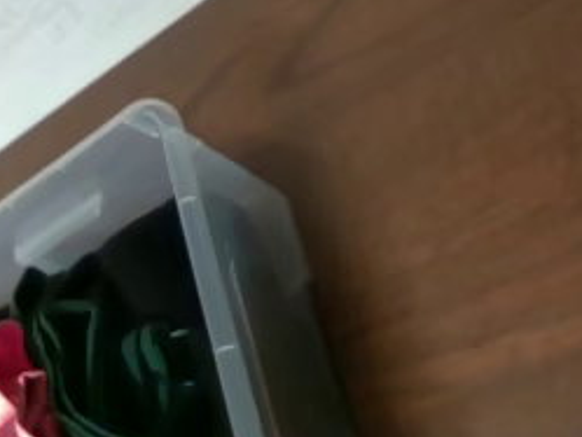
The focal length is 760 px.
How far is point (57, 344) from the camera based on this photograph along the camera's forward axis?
15.94 inches

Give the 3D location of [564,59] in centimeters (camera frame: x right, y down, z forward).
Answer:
(15.3, -9.0, 42.5)

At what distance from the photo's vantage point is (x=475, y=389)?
422mm

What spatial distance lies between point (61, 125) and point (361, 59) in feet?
1.00

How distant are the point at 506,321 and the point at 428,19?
0.19 m

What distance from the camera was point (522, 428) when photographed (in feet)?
1.33

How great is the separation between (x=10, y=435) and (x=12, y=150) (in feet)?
1.25

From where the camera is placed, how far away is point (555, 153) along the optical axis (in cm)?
41.9

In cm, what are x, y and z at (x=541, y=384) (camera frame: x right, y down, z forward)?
(12.9, 8.5, 40.3)

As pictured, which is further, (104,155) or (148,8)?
(148,8)

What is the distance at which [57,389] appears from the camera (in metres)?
0.40

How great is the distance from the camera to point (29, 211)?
0.47 m

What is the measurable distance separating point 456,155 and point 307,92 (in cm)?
12.3

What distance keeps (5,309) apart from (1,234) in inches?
2.85

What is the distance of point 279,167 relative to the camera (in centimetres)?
52.5

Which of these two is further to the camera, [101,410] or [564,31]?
[564,31]

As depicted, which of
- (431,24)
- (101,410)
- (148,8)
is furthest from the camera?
(148,8)

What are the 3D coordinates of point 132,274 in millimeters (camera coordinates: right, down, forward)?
(-88, 31, 421)

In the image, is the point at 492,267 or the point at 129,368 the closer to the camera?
the point at 129,368

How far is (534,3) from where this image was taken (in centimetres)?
44.1

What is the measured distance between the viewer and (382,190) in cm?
47.6

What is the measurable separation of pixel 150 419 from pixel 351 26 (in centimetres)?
28.8

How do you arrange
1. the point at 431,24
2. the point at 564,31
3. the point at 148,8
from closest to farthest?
the point at 564,31, the point at 431,24, the point at 148,8
